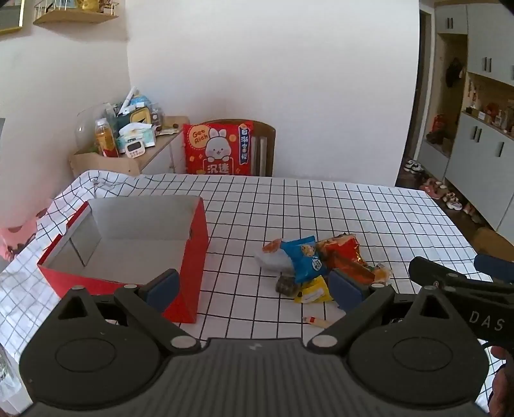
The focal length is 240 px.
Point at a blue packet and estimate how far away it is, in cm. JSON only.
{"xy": [307, 264], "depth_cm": 36.8}
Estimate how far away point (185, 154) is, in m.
1.155
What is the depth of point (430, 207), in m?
0.591
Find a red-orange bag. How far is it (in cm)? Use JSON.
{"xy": [217, 148], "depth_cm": 113.4}
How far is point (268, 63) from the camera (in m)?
1.022
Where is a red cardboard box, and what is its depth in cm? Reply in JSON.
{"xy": [116, 242], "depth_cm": 47.7}
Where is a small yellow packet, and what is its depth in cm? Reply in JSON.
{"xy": [313, 291], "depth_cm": 35.3}
